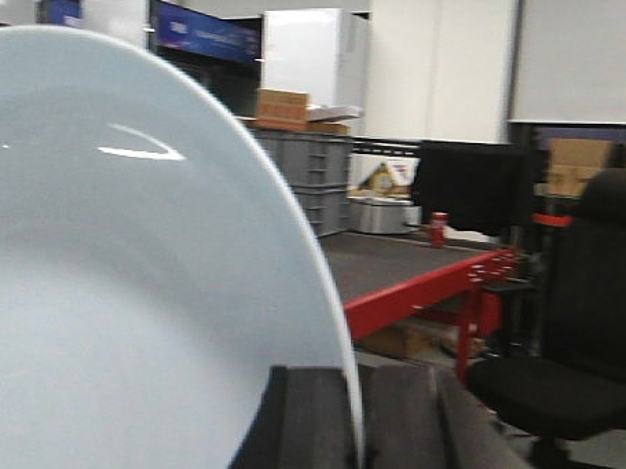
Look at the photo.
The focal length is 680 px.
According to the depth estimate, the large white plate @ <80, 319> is 0.168 m from the camera.
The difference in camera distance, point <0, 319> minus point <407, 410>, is 0.076 m.
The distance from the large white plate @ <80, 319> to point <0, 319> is 0.023 m.
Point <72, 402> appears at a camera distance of 0.166 m.
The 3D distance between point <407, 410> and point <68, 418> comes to 0.098 m.
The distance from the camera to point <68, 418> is 0.165 m.
